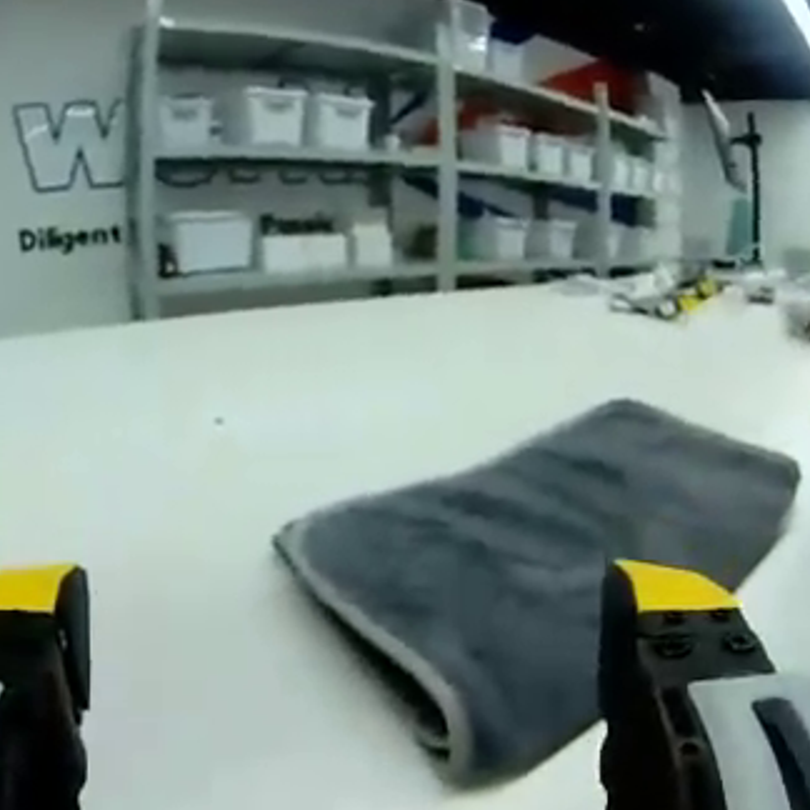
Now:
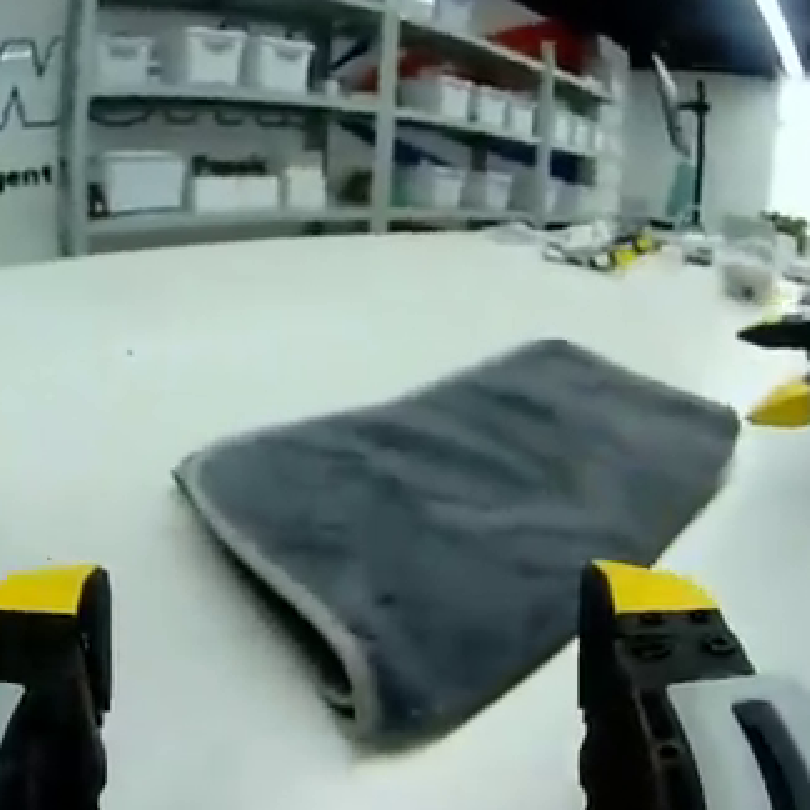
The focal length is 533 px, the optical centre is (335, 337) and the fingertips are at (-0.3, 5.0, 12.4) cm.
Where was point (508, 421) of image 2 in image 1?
[582, 485]
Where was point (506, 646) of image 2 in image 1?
[580, 695]
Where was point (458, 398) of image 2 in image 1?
[534, 464]
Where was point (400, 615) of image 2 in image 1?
[490, 668]
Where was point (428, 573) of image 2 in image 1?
[511, 630]
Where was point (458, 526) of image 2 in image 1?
[538, 586]
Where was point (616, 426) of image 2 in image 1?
[681, 482]
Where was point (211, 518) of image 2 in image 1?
[311, 581]
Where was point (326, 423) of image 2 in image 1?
[411, 493]
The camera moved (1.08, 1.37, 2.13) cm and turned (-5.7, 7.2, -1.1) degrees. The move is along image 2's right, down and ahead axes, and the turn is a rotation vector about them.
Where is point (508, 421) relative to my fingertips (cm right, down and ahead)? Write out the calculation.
Match in image 1: (582, 485)
Lens distortion: too large to triangulate
Estimated depth ≈ 31.0 cm
Right of the camera ≈ 10.5 cm
Down from the camera ≈ 5.1 cm
Offset = (right, down, depth) - fingertips = (10.5, 5.1, 31.0) - (-0.3, 5.0, 12.4) = (10.8, 0.1, 18.6) cm
Between the fingers? no
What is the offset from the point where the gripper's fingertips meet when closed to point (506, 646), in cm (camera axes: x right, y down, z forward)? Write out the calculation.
Match in image 1: (580, 695)
Lens distortion: too large to triangulate
Estimated depth ≈ 16.0 cm
Right of the camera ≈ 6.1 cm
Down from the camera ≈ 11.0 cm
Offset = (right, down, depth) - fingertips = (6.1, 11.0, 16.0) - (-0.3, 5.0, 12.4) = (6.4, 6.0, 3.6) cm
Between the fingers? no
